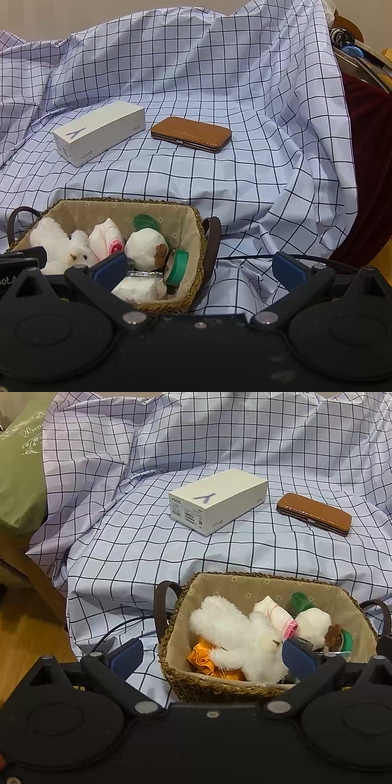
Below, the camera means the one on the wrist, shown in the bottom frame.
[request] distance from camera to the woven basket at [209, 686]?
[reply] 163 millimeters
[request] So how far away from us is the spot at [61, 627] in this picture?
[reply] 937 millimeters
[request] closer one? the spot at [386, 525] / the spot at [194, 755]
[reply] the spot at [194, 755]
